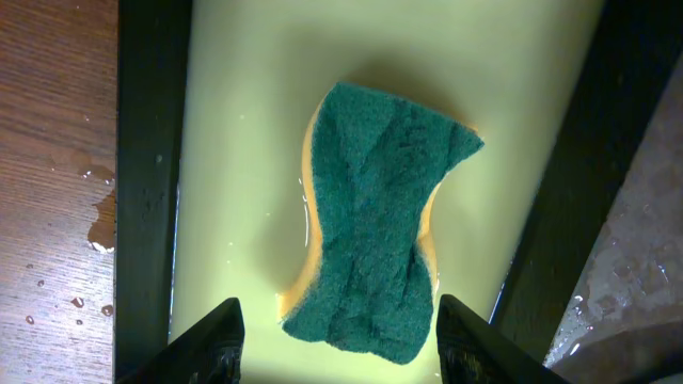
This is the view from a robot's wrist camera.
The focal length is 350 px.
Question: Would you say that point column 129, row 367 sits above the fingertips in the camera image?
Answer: No

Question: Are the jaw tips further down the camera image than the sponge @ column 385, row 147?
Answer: Yes

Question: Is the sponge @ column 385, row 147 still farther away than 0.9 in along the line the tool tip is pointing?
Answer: Yes

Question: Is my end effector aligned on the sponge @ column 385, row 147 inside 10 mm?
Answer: No

